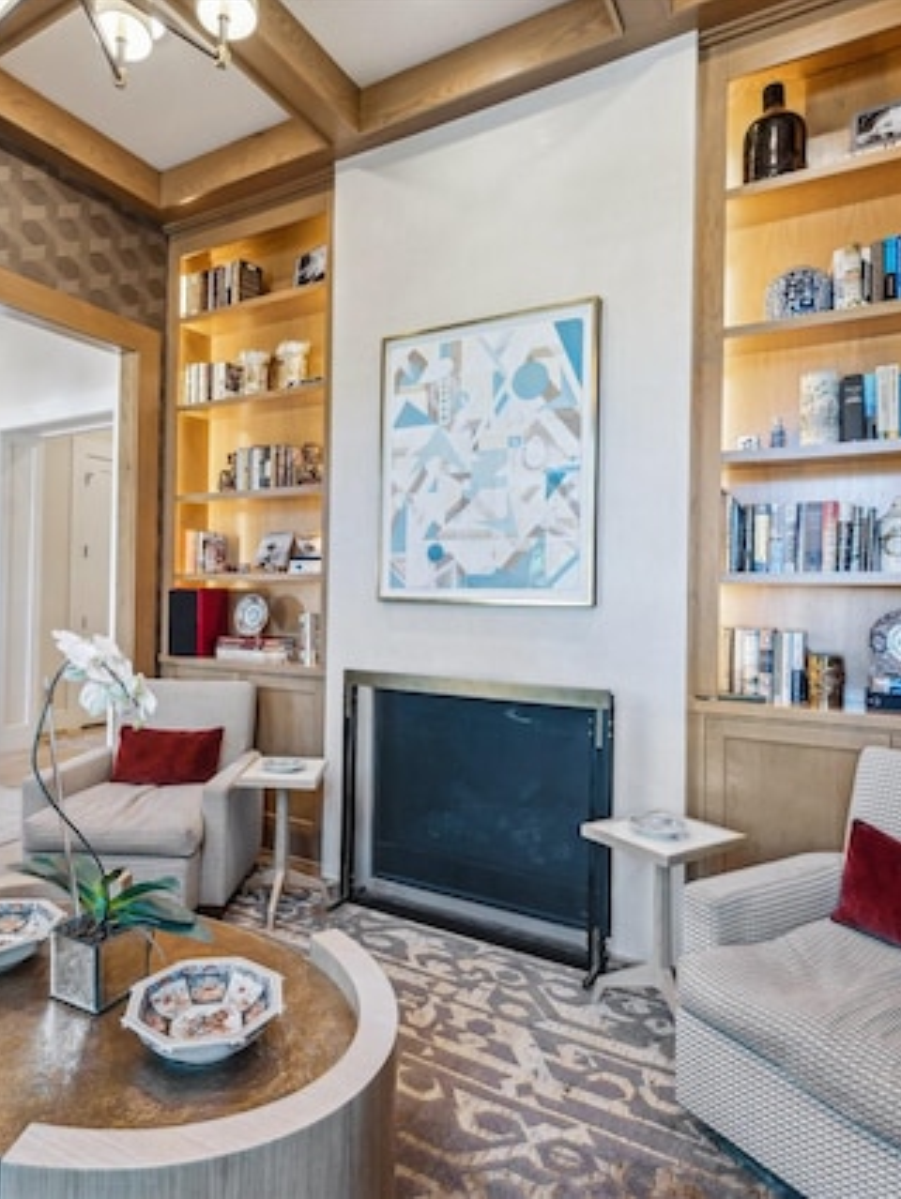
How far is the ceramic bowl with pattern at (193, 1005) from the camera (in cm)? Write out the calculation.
Edges: (123, 1011), (283, 1011)
Actual span ≈ 29.1 cm
Span in pixels = 283 − 123 = 160 px
Focal length ≈ 790 px
Depth = focal length × actual span ÷ span in pixels = 790 × 29.1 ÷ 160 = 143.7 cm
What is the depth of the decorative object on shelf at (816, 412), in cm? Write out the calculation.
Edges: (818, 370), (817, 445)
Actual span ≈ 23.4 cm
Span in pixels = √((818 − 817)² + (445 − 370)²) = 75 px
Depth = focal length × actual span ÷ span in pixels = 790 × 23.4 ÷ 75 = 246.5 cm
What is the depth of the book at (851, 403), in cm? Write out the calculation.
Edges: (850, 374), (853, 441)
Actual span ≈ 20.2 cm
Span in pixels = √((853 − 850)² + (441 − 374)²) = 67 px
Depth = focal length × actual span ÷ span in pixels = 790 × 20.2 ÷ 67 = 238.2 cm
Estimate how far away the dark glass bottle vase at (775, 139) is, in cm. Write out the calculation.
Edges: (775, 81), (774, 178)
Actual span ≈ 30.6 cm
Span in pixels = √((775 − 774)² + (178 − 81)²) = 97 px
Depth = focal length × actual span ÷ span in pixels = 790 × 30.6 ÷ 97 = 249.2 cm
